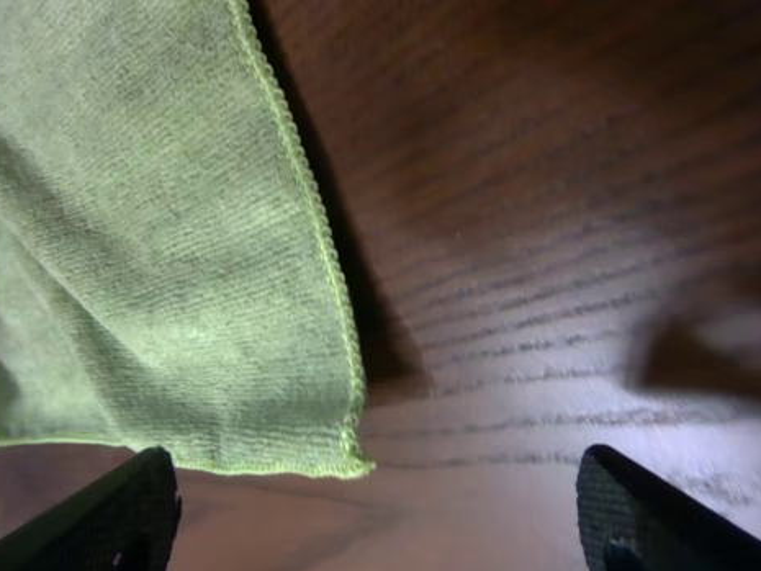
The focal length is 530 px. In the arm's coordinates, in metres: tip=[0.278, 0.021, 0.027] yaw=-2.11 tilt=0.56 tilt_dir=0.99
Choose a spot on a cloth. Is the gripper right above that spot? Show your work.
Cloth: at (87, 162)
Where the gripper would land: (457, 383)
Offset right in the image ≈ -0.134 m
Offset up in the image ≈ 0.040 m
Image right, in the arm's axes = (cos(yaw), sin(yaw)) = (cos(-2.11), sin(-2.11)) = (-0.513, -0.858)
Image up, in the arm's axes = (-sin(yaw), cos(yaw)) = (0.858, -0.513)
Move = offset right × image right + offset up × image up = -0.134 × (-0.513, -0.858) + 0.040 × (0.858, -0.513) = (0.103, 0.094) m
New position = tip + move = (0.278, 0.021) + (0.103, 0.094) = (0.381, 0.115) m
Length of the move = √(0.103² + 0.094²) = 0.139 m
Lined up (within 0.02 m)? 0.139 ≥ 0.02, so no
